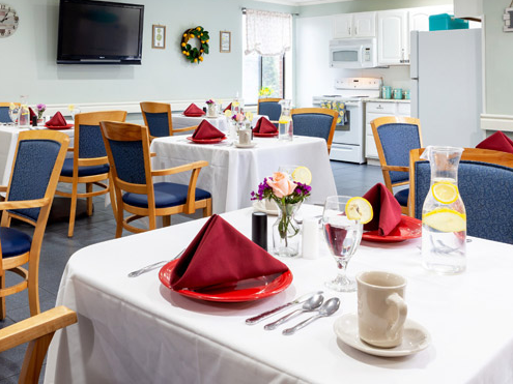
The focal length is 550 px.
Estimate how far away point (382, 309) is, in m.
0.84
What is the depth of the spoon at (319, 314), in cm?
98.6
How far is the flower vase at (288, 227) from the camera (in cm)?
131.9
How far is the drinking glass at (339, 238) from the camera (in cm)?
108.4
